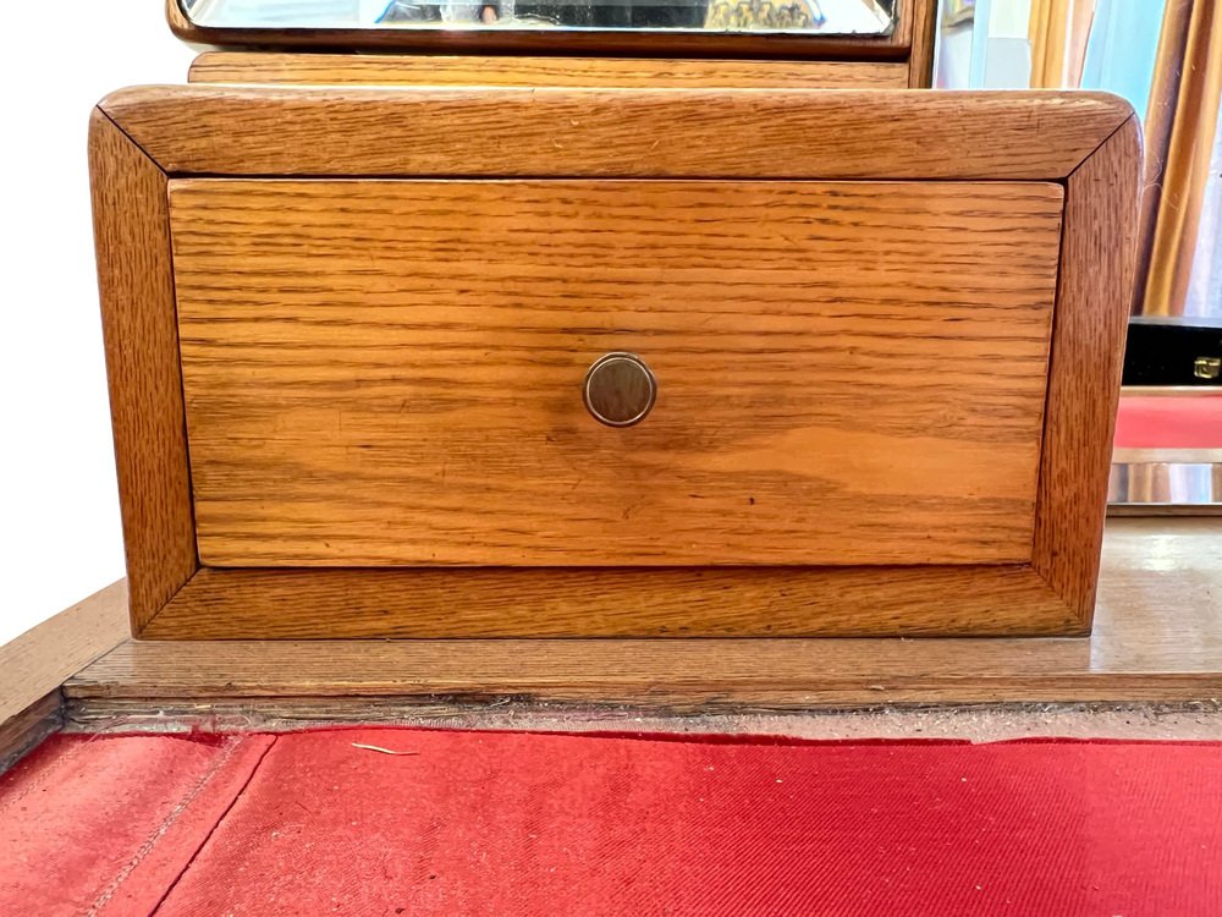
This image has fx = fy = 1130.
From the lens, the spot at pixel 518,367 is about 13.8 inches away.
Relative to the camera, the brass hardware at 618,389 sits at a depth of 13.7 inches.
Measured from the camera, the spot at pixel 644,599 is 14.7 inches away.
